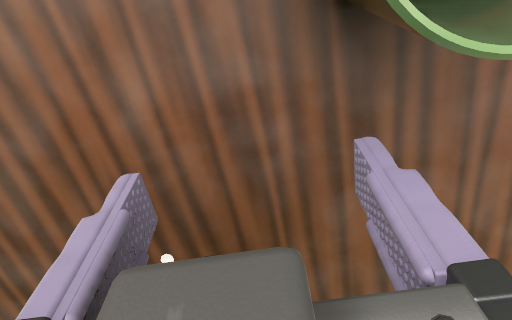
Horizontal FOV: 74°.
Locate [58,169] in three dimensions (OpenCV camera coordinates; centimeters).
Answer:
(-10.8, 0.5, 18.8)

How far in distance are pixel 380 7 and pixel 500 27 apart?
0.034m

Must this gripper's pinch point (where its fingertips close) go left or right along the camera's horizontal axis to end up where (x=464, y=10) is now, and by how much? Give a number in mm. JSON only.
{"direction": "right", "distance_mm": 68}

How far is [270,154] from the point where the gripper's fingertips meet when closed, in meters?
0.033

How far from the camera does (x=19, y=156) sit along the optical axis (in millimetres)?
184

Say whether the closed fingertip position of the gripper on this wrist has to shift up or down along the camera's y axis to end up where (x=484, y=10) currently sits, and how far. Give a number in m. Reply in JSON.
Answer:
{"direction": "up", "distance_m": 0.054}

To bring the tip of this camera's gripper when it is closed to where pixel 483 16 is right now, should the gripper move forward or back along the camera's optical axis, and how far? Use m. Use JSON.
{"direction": "back", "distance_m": 0.060}

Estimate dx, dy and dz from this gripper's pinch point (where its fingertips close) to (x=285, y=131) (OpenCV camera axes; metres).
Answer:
(0.018, -0.025, 0.021)

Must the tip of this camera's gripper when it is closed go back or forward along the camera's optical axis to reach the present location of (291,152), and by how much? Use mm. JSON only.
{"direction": "forward", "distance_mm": 28}

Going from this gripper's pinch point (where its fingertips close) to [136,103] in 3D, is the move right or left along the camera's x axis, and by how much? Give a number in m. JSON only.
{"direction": "left", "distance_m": 0.057}

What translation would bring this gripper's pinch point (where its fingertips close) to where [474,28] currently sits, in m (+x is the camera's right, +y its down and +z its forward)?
(0.060, -0.044, -0.068)

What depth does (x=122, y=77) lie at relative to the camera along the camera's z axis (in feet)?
0.537

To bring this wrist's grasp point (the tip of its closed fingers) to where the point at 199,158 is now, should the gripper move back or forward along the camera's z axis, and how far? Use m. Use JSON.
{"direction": "forward", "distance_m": 0.028}

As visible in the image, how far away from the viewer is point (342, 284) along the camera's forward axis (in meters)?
0.238

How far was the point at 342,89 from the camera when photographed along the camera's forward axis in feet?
0.554

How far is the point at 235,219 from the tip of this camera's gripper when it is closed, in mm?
57

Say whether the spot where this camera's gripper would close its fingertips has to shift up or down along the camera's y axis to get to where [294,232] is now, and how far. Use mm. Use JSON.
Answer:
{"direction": "down", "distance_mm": 35}

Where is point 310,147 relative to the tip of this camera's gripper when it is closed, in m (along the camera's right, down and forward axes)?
(0.032, -0.017, 0.026)

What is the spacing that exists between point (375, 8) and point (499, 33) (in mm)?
30

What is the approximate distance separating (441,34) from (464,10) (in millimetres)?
49
